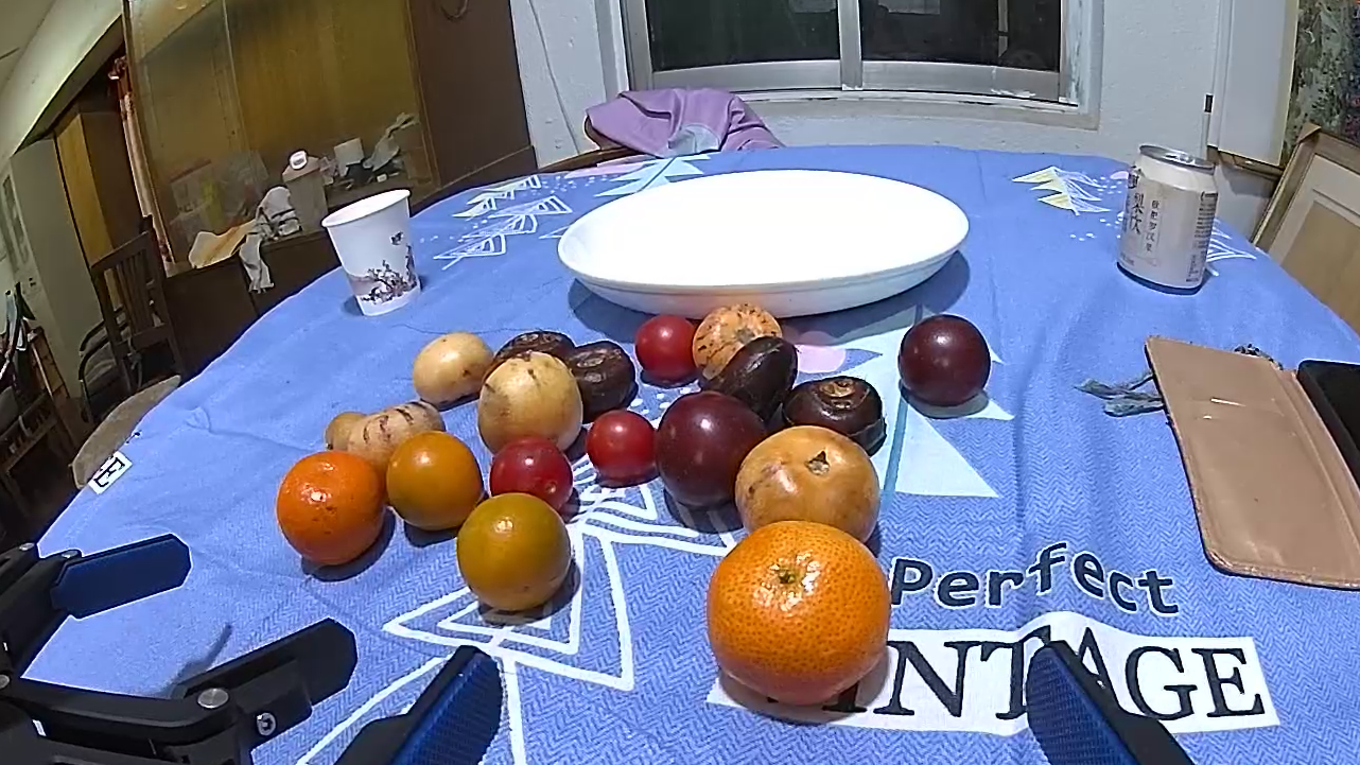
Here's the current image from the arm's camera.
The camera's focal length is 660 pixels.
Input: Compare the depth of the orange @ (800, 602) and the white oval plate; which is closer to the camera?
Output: orange
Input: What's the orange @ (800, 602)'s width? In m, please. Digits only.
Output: 0.044
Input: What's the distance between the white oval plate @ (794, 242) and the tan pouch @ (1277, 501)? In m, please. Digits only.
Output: 0.335
